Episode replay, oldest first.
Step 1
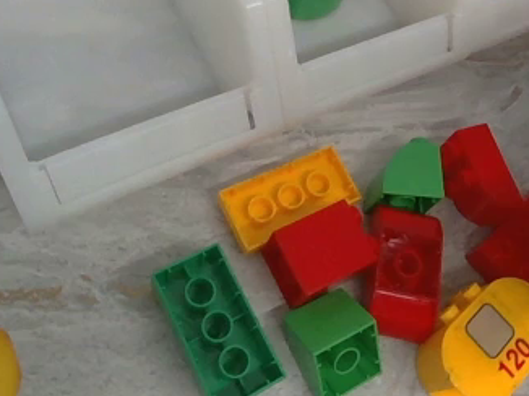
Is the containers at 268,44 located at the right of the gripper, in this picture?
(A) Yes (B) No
(B) No
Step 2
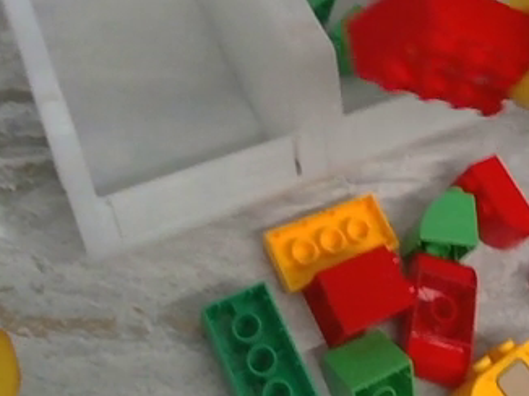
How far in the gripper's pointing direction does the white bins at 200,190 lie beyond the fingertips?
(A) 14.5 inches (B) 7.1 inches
(B) 7.1 inches
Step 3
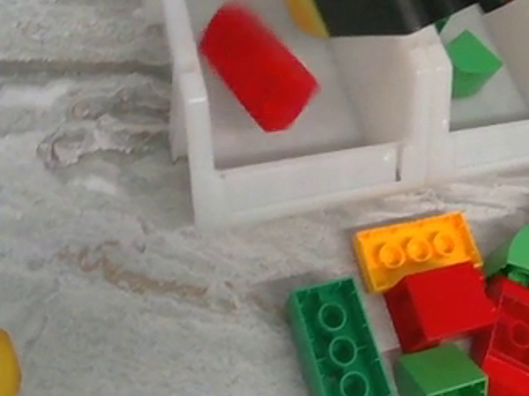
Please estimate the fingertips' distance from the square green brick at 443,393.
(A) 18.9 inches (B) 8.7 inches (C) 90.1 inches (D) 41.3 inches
(B) 8.7 inches
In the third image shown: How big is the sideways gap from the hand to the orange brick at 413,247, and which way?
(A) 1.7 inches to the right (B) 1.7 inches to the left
(A) 1.7 inches to the right
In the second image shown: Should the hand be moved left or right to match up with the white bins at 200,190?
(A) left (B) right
(A) left
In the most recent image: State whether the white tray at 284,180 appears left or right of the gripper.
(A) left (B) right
(A) left
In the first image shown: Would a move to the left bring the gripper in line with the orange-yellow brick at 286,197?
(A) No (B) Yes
(B) Yes
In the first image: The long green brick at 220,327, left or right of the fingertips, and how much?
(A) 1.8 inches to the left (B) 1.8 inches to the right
(A) 1.8 inches to the left
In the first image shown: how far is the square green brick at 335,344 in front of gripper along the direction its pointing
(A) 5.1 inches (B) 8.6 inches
(A) 5.1 inches
